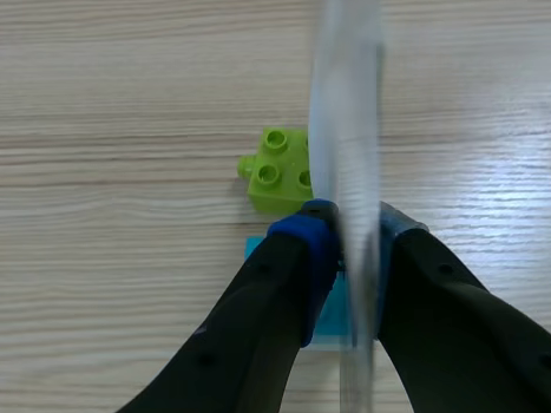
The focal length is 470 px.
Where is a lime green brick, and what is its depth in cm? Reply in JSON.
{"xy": [279, 176], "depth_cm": 18.4}
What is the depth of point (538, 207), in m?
0.190
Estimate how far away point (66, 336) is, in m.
0.186
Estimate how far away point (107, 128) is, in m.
0.223
